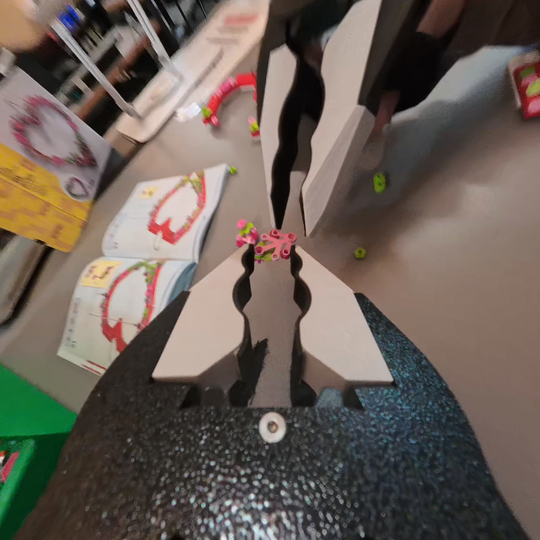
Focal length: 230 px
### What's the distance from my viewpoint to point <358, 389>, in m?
Maybe 0.061 m.

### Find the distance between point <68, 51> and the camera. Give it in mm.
I'd say 2287 mm.

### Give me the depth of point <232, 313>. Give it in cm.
The camera is 8.4 cm from point <232, 313>.

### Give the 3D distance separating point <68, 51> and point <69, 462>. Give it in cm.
About 374.3 cm.

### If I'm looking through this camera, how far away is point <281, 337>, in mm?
Somewhere near 169 mm.

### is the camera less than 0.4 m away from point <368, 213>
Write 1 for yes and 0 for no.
1

